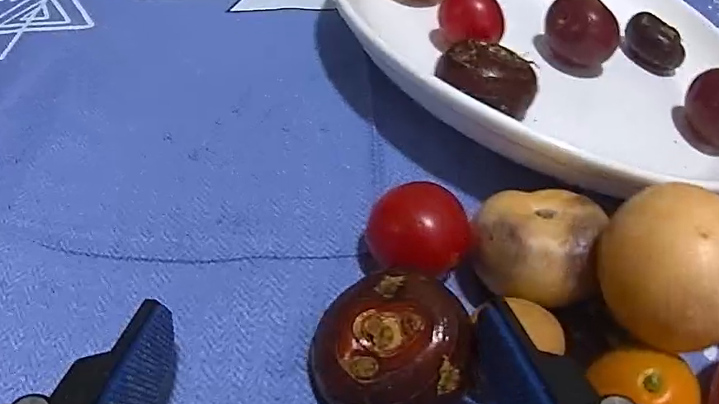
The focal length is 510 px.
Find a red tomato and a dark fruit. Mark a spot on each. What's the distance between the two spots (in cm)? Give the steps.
Red tomato: at (419, 226), depth: about 13.6 cm
Dark fruit: at (392, 345), depth: about 10.9 cm
Gap across the image: about 2.7 cm
Depth gap = 13.6 - 10.9 = 2.7 cm
Total distance = sqrt(gap across the image^2 + depth gap^2) = sqrt(2.7^2 + 2.7^2) = 3.8 cm
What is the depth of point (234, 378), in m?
0.130
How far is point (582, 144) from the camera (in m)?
0.194
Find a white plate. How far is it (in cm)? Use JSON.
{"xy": [607, 133], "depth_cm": 20.1}
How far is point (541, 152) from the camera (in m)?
0.150
